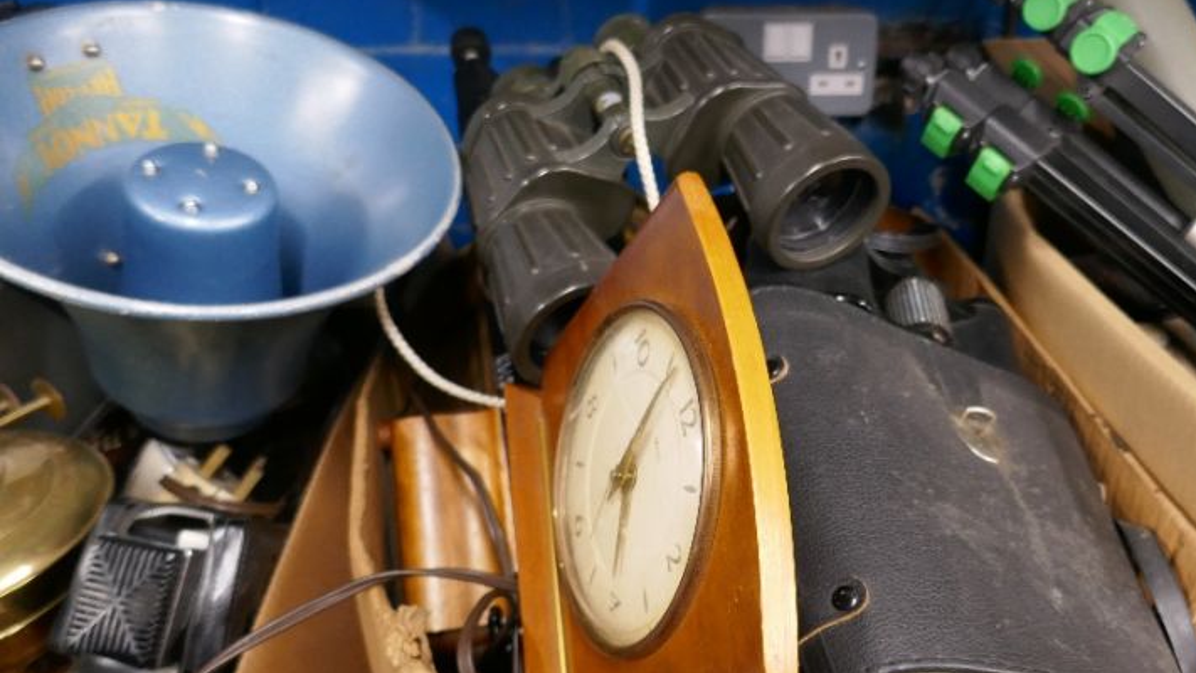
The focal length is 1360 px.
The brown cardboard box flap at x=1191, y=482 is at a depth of 0.606 m.
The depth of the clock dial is 0.494 m.
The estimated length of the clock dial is 0.125 m.
